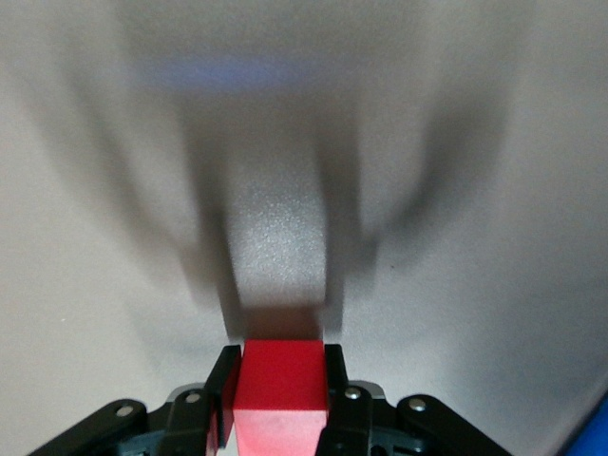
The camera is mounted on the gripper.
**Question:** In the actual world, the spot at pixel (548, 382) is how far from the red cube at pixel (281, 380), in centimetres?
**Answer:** They're about 15.0 centimetres apart.

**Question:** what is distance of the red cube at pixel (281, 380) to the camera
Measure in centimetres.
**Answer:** About 13.9 centimetres from the camera.

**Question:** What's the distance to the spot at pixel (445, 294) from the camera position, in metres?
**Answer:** 0.154 metres from the camera.

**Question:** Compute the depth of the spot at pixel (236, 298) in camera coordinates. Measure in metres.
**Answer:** Around 0.150 metres.

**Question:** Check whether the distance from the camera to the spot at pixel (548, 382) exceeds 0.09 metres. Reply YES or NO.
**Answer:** YES

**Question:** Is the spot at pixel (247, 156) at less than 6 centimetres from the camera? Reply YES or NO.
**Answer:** NO

